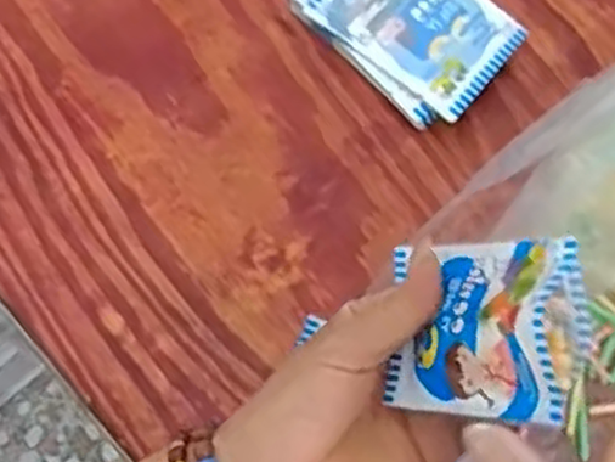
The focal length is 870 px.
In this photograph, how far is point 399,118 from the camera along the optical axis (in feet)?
1.544

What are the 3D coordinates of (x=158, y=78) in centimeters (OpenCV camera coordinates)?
(-8.2, -8.5, 48.6)

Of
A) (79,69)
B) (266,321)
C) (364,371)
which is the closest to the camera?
(364,371)

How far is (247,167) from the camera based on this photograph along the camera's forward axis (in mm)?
468

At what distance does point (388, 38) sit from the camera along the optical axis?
17.82 inches

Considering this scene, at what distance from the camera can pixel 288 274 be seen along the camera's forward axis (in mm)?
451

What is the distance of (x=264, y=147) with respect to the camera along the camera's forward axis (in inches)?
18.52

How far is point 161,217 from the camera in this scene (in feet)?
1.521

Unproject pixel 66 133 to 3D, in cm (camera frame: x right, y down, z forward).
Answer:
(-13.0, -5.3, 48.1)

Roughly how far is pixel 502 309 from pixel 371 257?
0.152 m

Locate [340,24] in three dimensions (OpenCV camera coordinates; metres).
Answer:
(0.018, -0.110, 0.458)

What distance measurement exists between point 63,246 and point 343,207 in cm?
14.7

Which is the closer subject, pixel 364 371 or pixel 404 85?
pixel 364 371

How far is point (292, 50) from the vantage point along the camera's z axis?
1.590 ft

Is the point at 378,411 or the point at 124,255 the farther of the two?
the point at 124,255

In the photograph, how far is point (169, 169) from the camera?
0.470 meters

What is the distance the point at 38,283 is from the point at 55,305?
0.60 inches

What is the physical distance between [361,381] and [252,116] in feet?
0.607

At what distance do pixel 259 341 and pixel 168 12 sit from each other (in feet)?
0.640

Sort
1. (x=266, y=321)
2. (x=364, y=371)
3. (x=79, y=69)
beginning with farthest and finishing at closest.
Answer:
(x=79, y=69), (x=266, y=321), (x=364, y=371)

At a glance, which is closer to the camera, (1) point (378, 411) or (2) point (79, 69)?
(1) point (378, 411)

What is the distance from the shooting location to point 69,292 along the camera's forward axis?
1.503 ft

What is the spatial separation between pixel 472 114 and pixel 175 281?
7.12 inches
